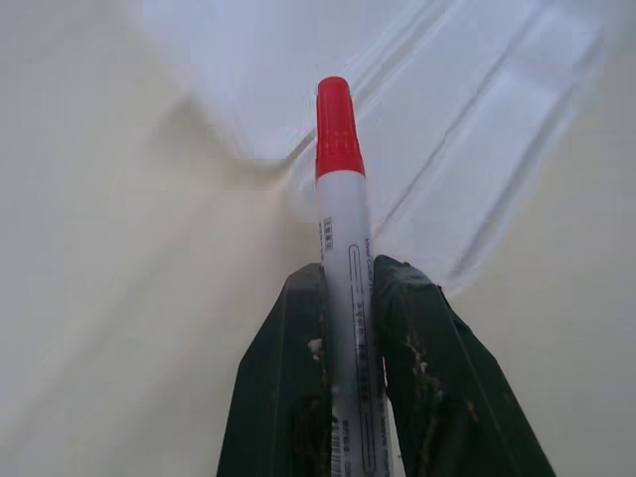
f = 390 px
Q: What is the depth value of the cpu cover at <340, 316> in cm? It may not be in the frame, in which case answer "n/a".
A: n/a
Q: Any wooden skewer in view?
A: No
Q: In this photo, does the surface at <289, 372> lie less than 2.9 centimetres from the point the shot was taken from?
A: No
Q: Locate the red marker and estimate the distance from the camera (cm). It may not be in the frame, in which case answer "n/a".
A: <343, 249>, 9.4 centimetres
